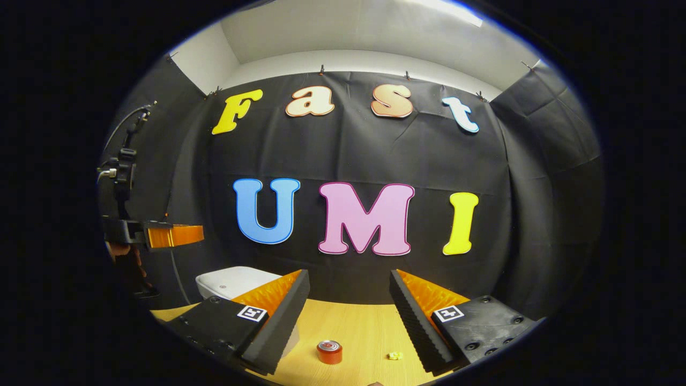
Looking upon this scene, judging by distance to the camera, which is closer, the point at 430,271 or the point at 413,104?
the point at 430,271

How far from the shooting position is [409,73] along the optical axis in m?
0.791

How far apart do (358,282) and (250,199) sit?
0.606 m

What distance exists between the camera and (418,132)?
65.3 centimetres

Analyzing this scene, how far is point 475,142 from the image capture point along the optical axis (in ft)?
2.062

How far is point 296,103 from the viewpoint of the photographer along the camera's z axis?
0.743 m

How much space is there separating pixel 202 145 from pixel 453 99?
1.424m

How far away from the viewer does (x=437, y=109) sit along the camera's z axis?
2.207 feet

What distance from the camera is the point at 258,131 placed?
686mm

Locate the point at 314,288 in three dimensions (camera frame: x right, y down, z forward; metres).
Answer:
(-0.134, 0.462, 0.664)

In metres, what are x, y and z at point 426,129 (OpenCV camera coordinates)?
(0.368, -0.348, 0.653)

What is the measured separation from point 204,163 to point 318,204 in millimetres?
666

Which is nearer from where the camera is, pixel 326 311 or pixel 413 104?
pixel 326 311

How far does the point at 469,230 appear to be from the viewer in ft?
1.934

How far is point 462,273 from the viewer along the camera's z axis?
0.594 m

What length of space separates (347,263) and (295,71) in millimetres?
1309

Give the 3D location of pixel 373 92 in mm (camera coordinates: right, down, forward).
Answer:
(147, -616, 725)

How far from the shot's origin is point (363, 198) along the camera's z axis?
624 mm

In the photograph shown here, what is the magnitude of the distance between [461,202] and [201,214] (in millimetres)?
1188

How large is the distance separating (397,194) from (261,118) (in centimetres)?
74.7
